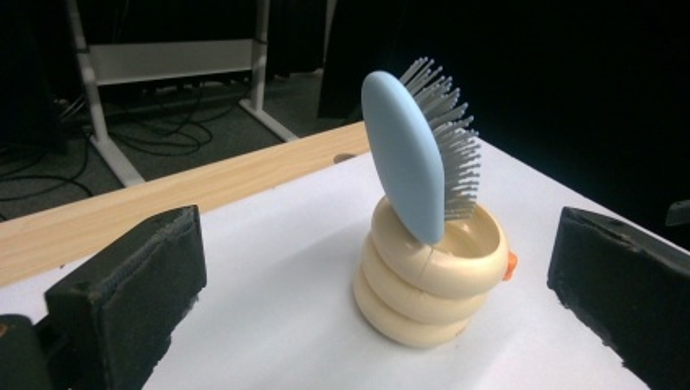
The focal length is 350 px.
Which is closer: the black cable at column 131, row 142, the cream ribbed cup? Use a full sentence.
Weighing the black cable at column 131, row 142 against the cream ribbed cup for camera distance, the nearer is the cream ribbed cup.
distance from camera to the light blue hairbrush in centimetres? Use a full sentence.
From where the picture was taken, the light blue hairbrush is about 15.2 centimeters away.
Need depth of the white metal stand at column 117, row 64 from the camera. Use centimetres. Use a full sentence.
The distance between the lens and the white metal stand at column 117, row 64 is 133.6 centimeters.
